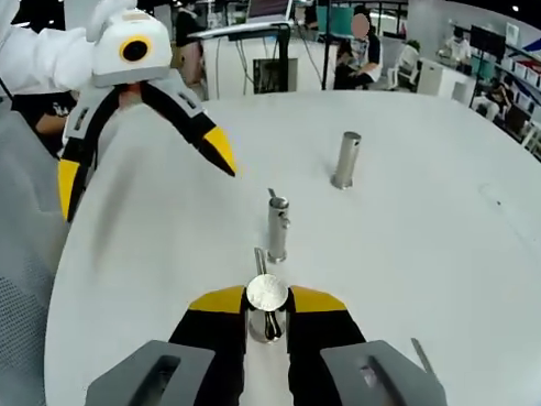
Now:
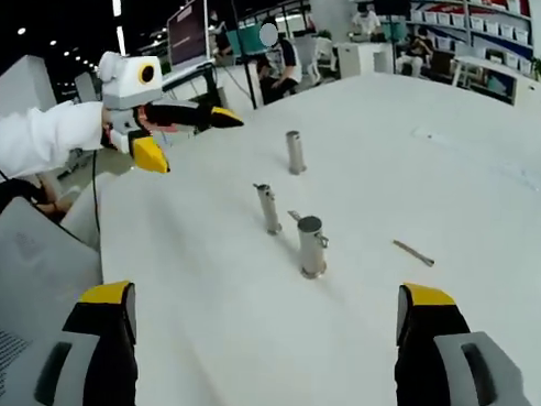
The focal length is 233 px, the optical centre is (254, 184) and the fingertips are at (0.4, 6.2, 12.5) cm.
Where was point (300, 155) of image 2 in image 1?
[351, 166]
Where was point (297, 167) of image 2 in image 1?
[342, 180]
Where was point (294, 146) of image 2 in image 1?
[348, 153]
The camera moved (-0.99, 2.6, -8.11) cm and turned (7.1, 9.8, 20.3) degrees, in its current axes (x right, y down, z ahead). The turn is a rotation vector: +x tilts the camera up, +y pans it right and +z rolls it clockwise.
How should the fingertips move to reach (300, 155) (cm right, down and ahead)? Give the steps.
In image 1: (351, 166)
Lens distortion: too large to triangulate
Estimated depth ≈ 34.1 cm
Right of the camera = (x - centre x) · depth / focal length = (300 - 254) · 34.1 / 233 = 6.7 cm
Down from the camera = (y - centre y) · depth / focal length = (155 - 184) · 34.1 / 233 = -4.2 cm
Offset = (right, down, depth) - fingertips = (6.7, -4.2, 34.1) - (0.4, 6.2, 12.5) = (6.3, -10.4, 21.6) cm
Between the fingers? no
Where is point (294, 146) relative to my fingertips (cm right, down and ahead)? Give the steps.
In image 1: (348, 153)
Lens distortion: too large to triangulate
Estimated depth ≈ 32.9 cm
Right of the camera = (x - centre x) · depth / focal length = (294 - 254) · 32.9 / 233 = 5.6 cm
Down from the camera = (y - centre y) · depth / focal length = (146 - 184) · 32.9 / 233 = -5.4 cm
Offset = (right, down, depth) - fingertips = (5.6, -5.4, 32.9) - (0.4, 6.2, 12.5) = (5.2, -11.6, 20.4) cm
Between the fingers? no
